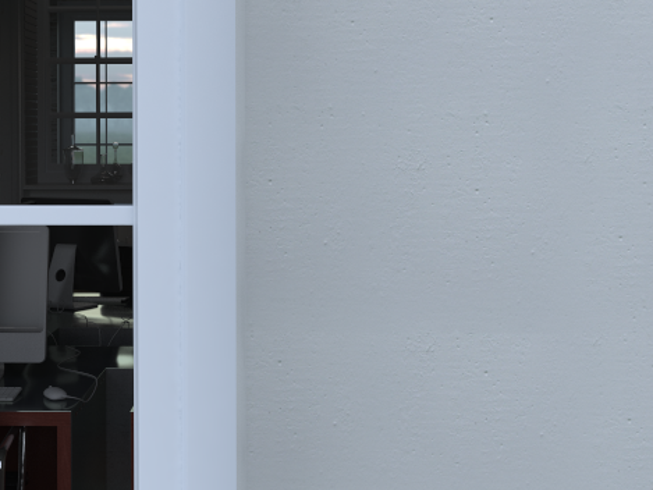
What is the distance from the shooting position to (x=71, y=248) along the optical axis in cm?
536

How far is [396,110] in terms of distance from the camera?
151cm

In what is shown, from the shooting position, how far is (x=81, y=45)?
286 inches

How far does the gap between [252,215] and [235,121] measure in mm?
277

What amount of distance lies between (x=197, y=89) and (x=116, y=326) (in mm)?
3618

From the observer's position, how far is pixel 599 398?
1.55m

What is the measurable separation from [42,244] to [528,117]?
2500 mm

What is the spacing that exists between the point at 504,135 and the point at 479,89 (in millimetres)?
64

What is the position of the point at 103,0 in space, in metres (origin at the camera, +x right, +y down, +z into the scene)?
(-1.33, -1.46, 7.24)

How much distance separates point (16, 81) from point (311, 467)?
5.75 m

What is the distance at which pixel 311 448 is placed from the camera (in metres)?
1.55

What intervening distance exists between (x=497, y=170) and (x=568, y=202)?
0.10 meters

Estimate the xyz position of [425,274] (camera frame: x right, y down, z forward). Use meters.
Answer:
(0.12, 0.04, 1.53)

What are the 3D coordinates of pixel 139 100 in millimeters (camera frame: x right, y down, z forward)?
(-212, -164, 1385)

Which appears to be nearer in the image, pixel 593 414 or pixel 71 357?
pixel 593 414

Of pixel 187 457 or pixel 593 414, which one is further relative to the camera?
pixel 593 414

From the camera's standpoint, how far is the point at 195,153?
54.3 inches

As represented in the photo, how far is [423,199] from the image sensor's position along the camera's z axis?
5.00ft

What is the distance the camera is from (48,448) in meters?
4.42

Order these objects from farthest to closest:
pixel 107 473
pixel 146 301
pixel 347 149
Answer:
1. pixel 107 473
2. pixel 347 149
3. pixel 146 301

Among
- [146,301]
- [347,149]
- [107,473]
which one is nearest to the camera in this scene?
[146,301]

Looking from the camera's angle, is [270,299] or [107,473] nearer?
[270,299]

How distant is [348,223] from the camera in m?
1.53
